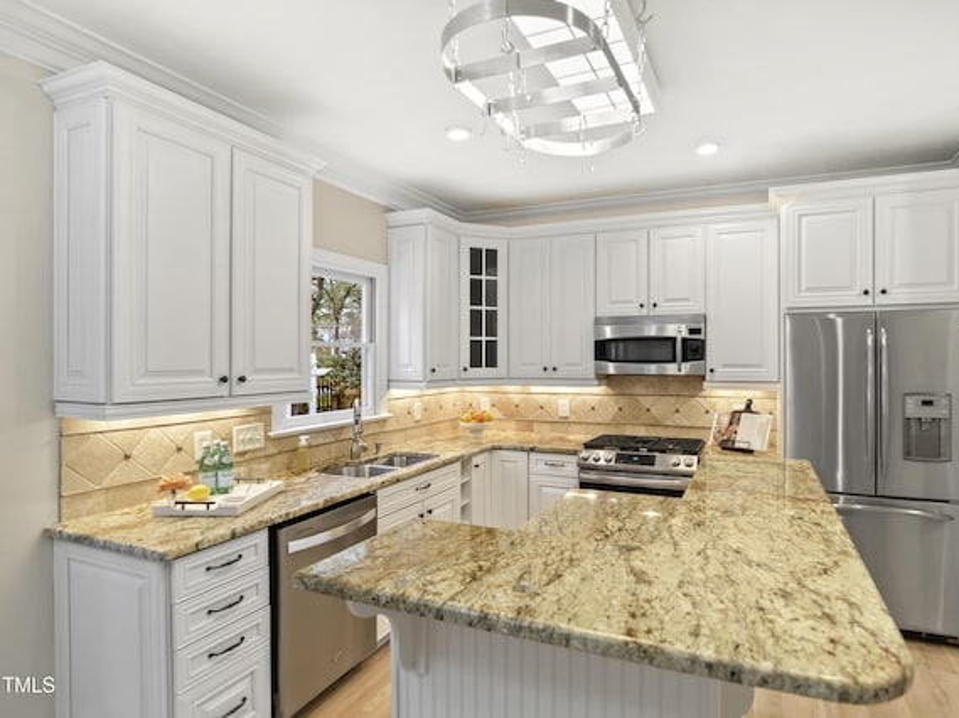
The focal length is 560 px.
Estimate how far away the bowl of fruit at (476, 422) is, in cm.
410.5
